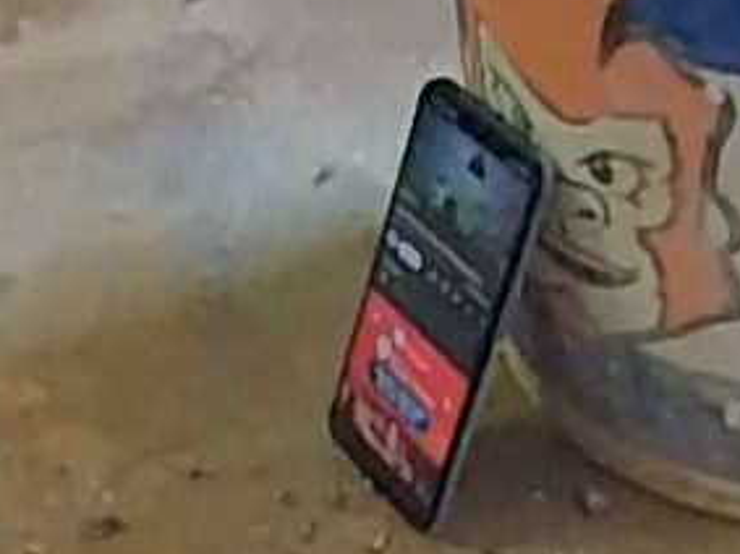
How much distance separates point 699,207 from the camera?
561mm

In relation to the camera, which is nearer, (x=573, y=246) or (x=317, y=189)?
(x=573, y=246)

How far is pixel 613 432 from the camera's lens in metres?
0.659

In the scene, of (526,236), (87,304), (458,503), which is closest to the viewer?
(526,236)

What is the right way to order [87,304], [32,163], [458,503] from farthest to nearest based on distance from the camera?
[32,163] → [87,304] → [458,503]

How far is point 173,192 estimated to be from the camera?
836 mm

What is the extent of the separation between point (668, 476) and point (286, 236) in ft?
0.779

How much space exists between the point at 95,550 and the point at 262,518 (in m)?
0.066

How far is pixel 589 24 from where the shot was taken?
21.88 inches

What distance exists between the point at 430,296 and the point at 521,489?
0.098 metres

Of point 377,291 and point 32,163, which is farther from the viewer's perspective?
point 32,163

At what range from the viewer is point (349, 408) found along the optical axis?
68.1 centimetres

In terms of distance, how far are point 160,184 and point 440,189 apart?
0.786 ft

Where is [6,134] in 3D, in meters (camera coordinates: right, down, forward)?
(-0.186, -0.073, 0.894)

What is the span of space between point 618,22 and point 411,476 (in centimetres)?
21.3

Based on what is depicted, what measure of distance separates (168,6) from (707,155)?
1.529 ft

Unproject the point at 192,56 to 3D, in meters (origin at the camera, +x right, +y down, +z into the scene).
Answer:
(-0.093, -0.115, 0.910)

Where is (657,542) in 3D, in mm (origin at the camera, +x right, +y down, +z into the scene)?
(109, 100, 656)

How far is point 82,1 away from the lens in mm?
996

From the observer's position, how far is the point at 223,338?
763mm

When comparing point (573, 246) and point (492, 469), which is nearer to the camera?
point (573, 246)

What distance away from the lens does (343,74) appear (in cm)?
93.2

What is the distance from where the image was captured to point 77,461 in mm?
715
